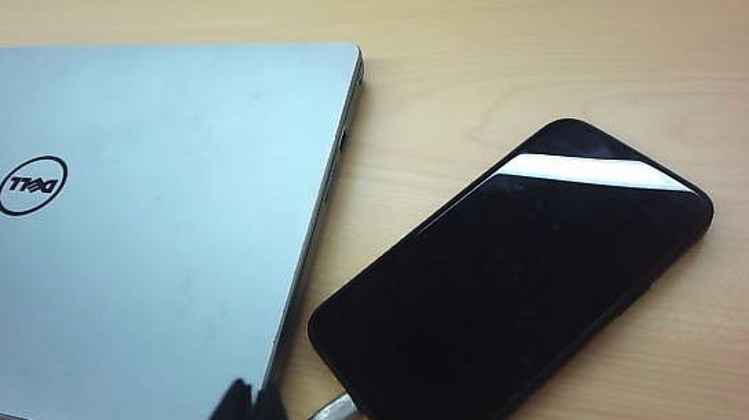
Scanning the photo from top to bottom, do you reach the laptop lid before the phone?
Yes.
With y measured upward from the image's bottom edge, is the y of the laptop lid greater than the y of the phone?
Yes.
If the image's left-right axis were kept as is, which side of the phone would the laptop lid be on: left or right?
Left.
If a cursor moved straight across the picture from left to right, would it pass the phone before the laptop lid?
No.
